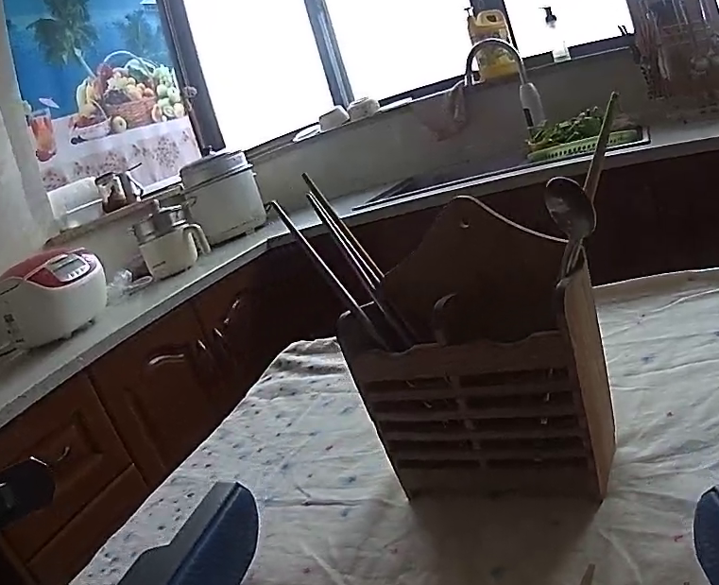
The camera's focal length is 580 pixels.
Seen from the camera, the spot at pixel (94,563) lies at a depth of four hundred thirty-nine millimetres.
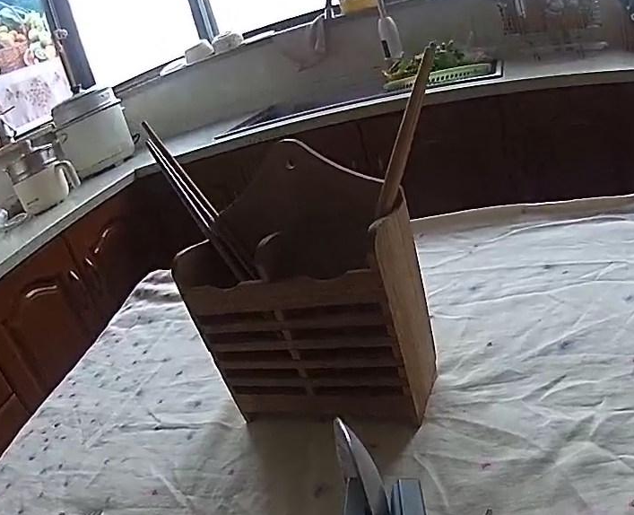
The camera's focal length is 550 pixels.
Seen from the camera, the spot at pixel (113,396) lies at a depth of five hundred eight millimetres.
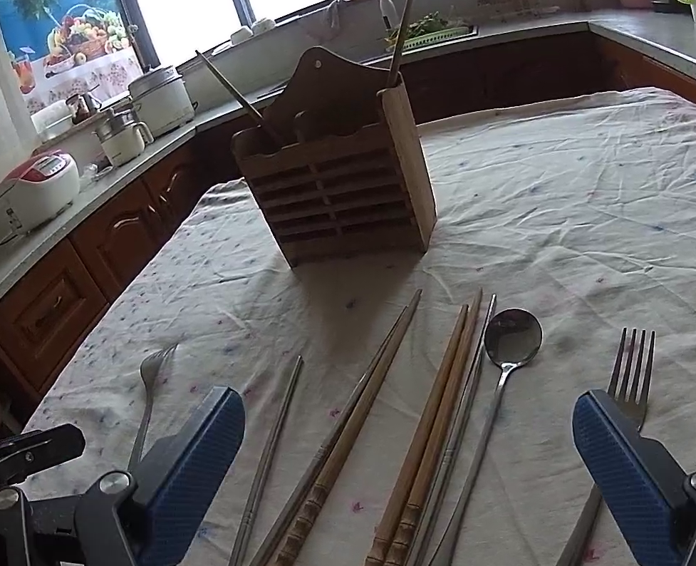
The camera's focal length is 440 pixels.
Seen from the camera, the spot at pixel (629,80) lies at a depth of seven hundred seventy-seven millimetres.
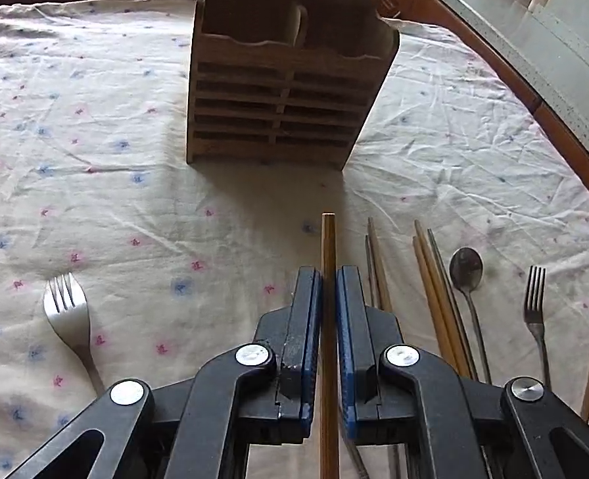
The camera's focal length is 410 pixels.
Seen from the camera, the spot at pixel (363,196) lies at a depth of three hundred forty-seven millimetres.
